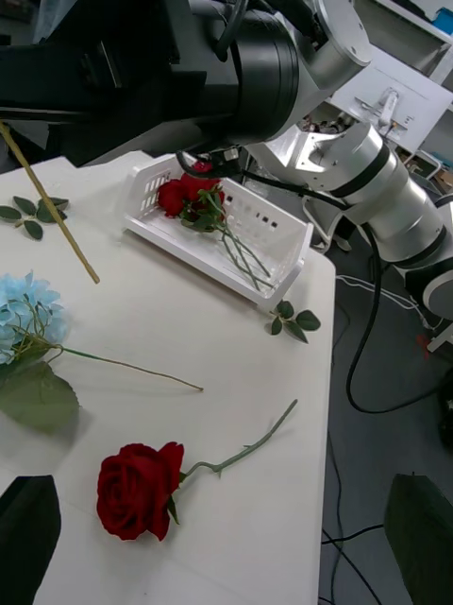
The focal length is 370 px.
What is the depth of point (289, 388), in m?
0.607
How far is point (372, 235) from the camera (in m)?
0.396
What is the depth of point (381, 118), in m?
2.462
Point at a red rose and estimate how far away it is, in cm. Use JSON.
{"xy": [138, 487], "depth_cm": 33.4}
